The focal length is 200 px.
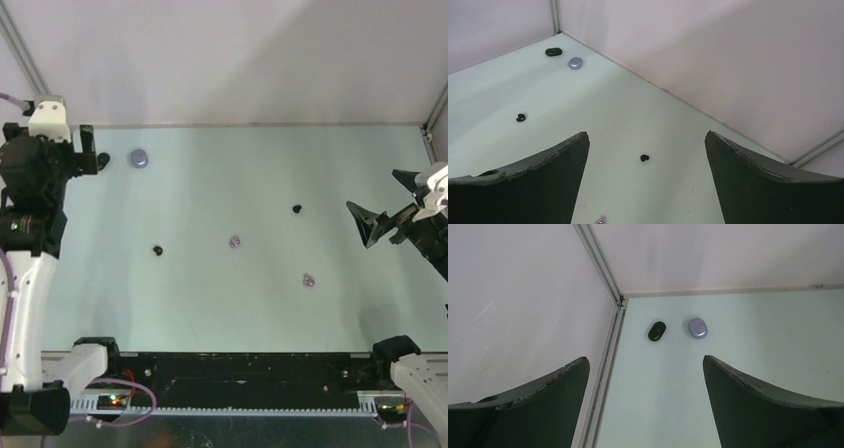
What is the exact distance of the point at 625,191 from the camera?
0.529 metres

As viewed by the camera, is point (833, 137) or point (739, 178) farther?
point (833, 137)

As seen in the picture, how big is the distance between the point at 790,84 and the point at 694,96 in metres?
0.317

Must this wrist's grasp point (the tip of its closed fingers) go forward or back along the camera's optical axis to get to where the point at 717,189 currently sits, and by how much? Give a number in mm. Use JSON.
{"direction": "back", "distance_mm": 24}

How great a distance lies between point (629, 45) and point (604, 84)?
0.654ft

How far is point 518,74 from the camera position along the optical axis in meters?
0.727

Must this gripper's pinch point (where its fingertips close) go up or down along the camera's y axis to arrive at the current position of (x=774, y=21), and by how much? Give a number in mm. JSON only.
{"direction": "up", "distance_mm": 262}

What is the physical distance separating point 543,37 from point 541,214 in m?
1.086

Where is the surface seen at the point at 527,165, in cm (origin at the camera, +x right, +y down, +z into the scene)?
(-5.0, 2.2, 8.4)

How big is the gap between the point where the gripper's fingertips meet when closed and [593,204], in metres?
0.422

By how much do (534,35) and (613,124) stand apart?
2.069 feet

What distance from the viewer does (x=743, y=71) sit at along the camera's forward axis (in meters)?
0.647

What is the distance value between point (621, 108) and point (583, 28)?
46.1cm

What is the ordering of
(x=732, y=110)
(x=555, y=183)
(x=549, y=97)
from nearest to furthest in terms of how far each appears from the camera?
(x=555, y=183), (x=549, y=97), (x=732, y=110)

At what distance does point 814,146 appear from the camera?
65.9 cm

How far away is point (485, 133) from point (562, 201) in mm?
606

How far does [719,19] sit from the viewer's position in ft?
1.980

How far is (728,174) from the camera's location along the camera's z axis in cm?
10.9

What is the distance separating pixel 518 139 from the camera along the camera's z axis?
1.850 feet

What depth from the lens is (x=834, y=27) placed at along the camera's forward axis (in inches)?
18.97

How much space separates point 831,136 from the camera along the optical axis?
2.014 ft

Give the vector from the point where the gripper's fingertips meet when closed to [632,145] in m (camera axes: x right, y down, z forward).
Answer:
(-0.046, 0.084, 0.479)

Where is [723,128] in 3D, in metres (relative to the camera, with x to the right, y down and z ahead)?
(0.287, 0.061, 0.762)

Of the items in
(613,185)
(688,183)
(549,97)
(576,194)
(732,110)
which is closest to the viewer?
(576,194)

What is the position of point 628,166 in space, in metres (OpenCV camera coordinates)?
(-0.055, 0.154, 0.579)

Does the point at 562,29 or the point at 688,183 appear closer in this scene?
the point at 688,183

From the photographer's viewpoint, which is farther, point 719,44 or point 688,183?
point 719,44
